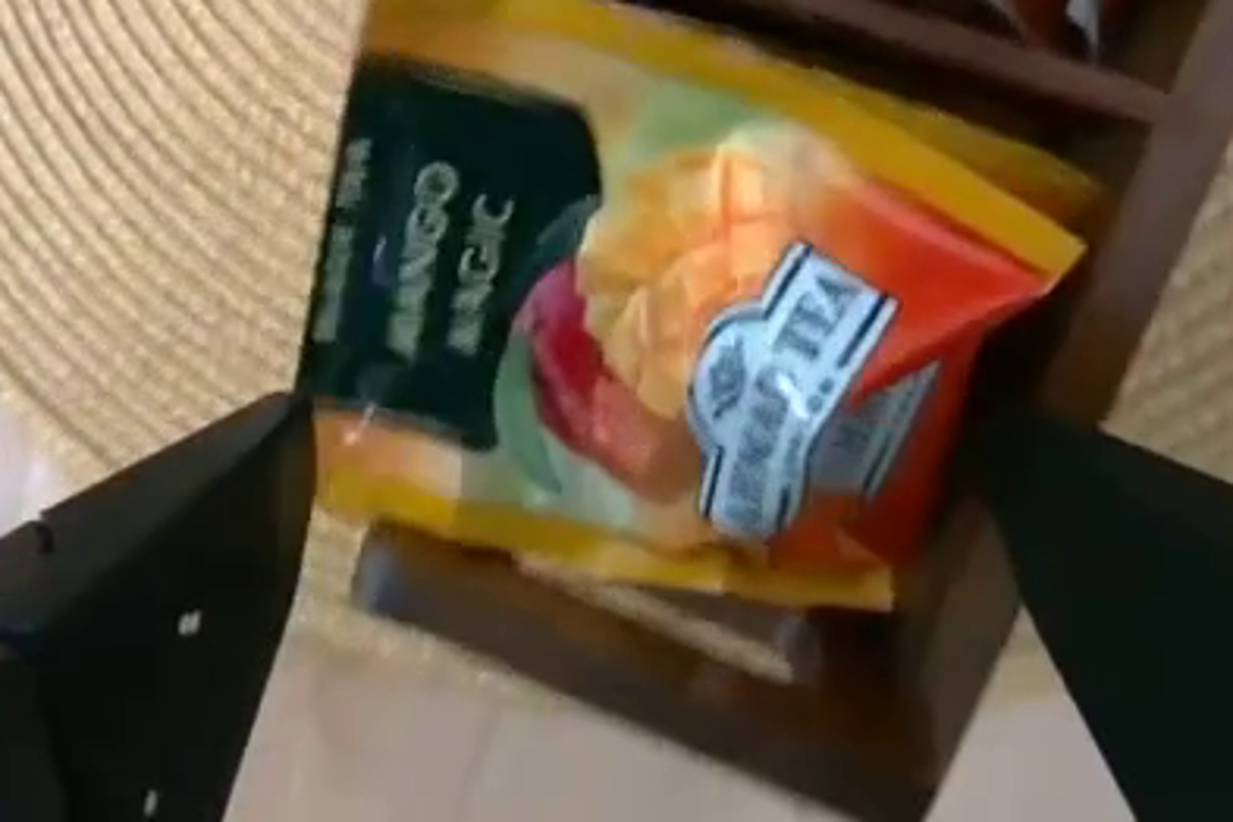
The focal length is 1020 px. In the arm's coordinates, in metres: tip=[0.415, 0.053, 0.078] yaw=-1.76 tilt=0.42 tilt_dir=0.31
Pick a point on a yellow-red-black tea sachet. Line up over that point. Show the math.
Yellow-red-black tea sachet: at (657, 324)
Spot straight below the gripper: (664, 444)
Gap right in the image ≈ 0.001 m
Gap up in the image ≈ 0.013 m
Image right, in the arm's axes = (cos(yaw), sin(yaw)) = (cos(-1.76), sin(-1.76)) = (-0.188, -0.982)
Image up, in the arm's axes = (-sin(yaw), cos(yaw)) = (0.982, -0.188)
Move = gap right × image right + gap up × image up = 0.001 × (-0.188, -0.982) + 0.013 × (0.982, -0.188) = (0.013, -0.003) m
New position = tip + move = (0.415, 0.053) + (0.013, -0.003) = (0.428, 0.050) m
Distance to move = √(0.013² + (-0.003)²) = 0.013 m
Lined up before the move (within 0.02 m)? 0.013 < 0.02, so yes
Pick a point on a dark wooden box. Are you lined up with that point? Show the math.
Dark wooden box: at (1190, 70)
Spot straight below the gripper: (664, 444)
Gap right in the image ≈ 0.053 m
Gap up in the image ≈ 0.039 m
Image right, in the arm's axes = (cos(yaw), sin(yaw)) = (cos(-1.76), sin(-1.76)) = (-0.188, -0.982)
Image up, in the arm's axes = (-sin(yaw), cos(yaw)) = (0.982, -0.188)
Move = gap right × image right + gap up × image up = 0.053 × (-0.188, -0.982) + 0.039 × (0.982, -0.188) = (0.028, -0.059) m
New position = tip + move = (0.415, 0.053) + (0.028, -0.059) = (0.443, -0.006) m
Distance to move = √(0.028² + (-0.059)²) = 0.065 m
Lined up (within 0.02 m)? 0.065 ≥ 0.02, so no
